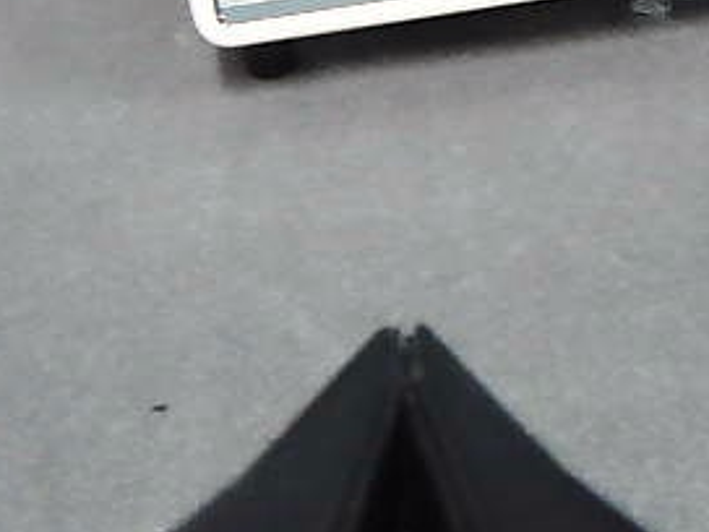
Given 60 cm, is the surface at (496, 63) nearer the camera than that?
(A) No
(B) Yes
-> (B)
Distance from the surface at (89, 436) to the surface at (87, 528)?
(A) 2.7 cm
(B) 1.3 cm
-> (A)
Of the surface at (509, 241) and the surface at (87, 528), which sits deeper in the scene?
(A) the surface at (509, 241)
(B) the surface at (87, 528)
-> (A)
